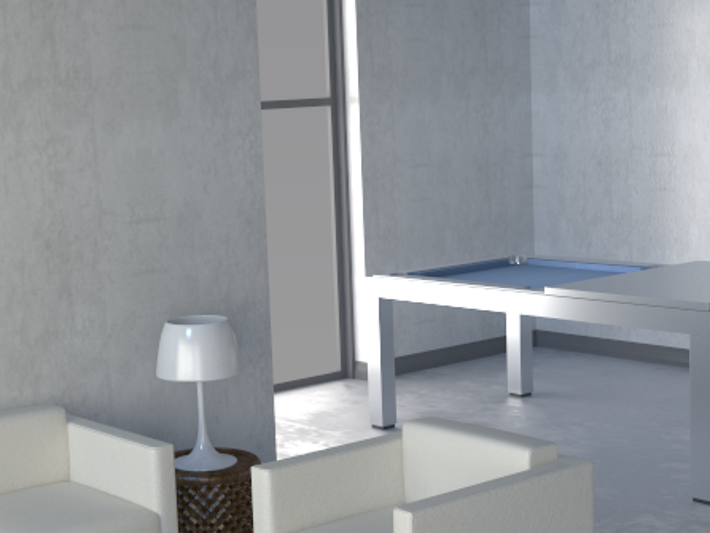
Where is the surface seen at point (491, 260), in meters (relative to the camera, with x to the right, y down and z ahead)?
(0.75, -0.03, 8.01)

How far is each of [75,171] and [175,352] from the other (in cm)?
83

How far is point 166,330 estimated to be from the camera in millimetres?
5492

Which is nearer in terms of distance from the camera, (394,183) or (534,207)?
(394,183)

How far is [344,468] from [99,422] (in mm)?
1367

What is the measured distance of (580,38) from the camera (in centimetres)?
937

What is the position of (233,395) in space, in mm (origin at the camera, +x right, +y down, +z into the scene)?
(-531, 563, 6131)

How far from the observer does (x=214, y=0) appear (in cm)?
593

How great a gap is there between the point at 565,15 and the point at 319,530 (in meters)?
5.64

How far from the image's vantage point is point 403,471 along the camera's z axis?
4934 millimetres

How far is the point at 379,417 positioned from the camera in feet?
24.9

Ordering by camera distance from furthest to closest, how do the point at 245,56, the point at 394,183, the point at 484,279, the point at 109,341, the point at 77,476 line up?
the point at 394,183 > the point at 484,279 > the point at 245,56 > the point at 109,341 > the point at 77,476

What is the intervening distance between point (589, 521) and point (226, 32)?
2.62 meters

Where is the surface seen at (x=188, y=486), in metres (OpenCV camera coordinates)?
(-0.64, 0.85, 5.43)

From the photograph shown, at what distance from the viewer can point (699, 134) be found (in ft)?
28.8

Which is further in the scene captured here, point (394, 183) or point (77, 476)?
point (394, 183)

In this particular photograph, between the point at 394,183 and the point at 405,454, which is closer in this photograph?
the point at 405,454

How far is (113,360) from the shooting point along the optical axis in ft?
18.7

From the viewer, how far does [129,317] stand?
226 inches

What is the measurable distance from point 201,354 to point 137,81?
1.16m

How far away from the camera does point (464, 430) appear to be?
4733mm

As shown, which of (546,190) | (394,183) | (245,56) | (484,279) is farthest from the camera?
(546,190)

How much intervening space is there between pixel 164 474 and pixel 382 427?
279 cm
